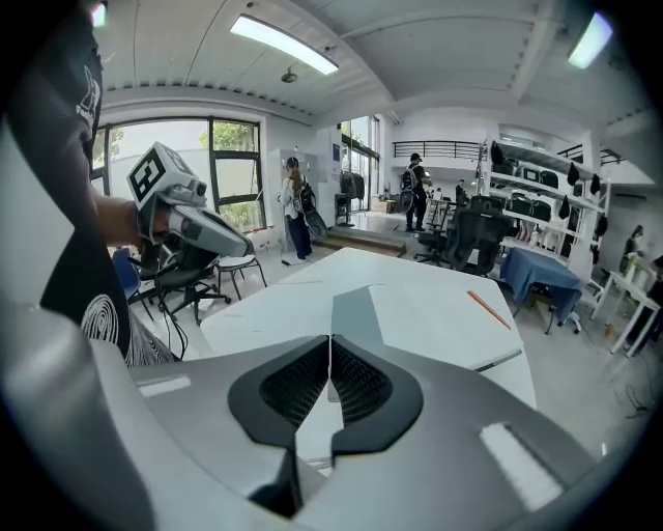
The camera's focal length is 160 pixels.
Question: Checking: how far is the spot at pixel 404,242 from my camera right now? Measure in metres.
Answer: It's about 2.76 m away.

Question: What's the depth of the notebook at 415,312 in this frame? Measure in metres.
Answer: The camera is 0.24 m from the notebook at 415,312.

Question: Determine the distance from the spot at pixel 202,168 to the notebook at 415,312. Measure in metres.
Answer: roughly 3.25 m

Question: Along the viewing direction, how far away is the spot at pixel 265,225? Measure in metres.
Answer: Depth: 3.20 m.

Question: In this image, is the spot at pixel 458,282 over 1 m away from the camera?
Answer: No.

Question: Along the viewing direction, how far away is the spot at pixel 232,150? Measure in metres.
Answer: It's 2.19 m away.

